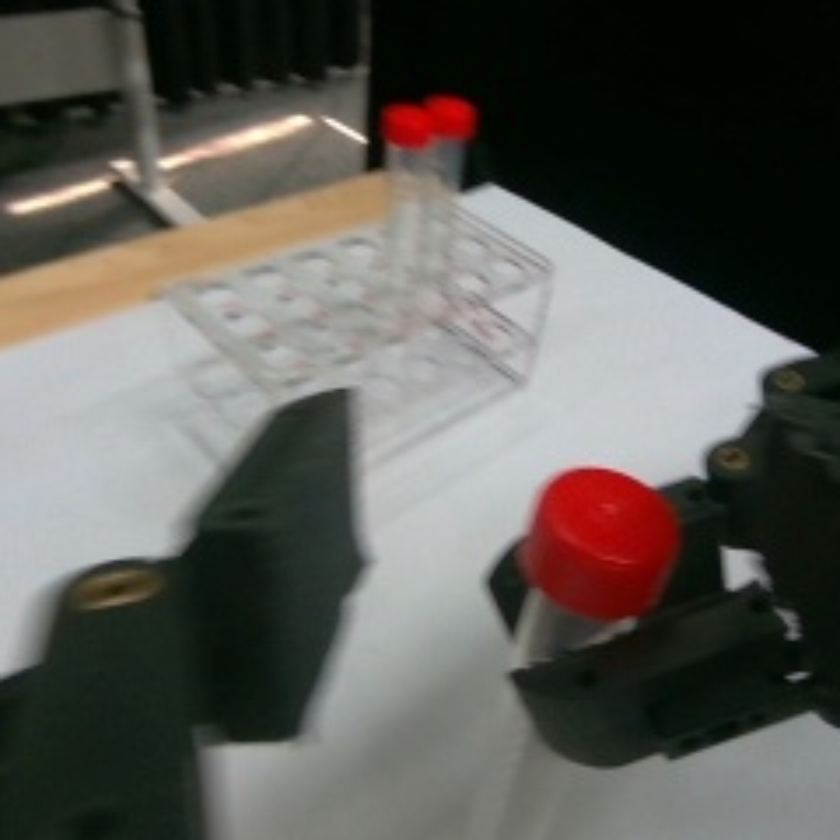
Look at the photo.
grip width for the red cap near (596,554) ... 0.019 m.
the red cap near (596,554) depth from viewpoint ... 0.102 m.
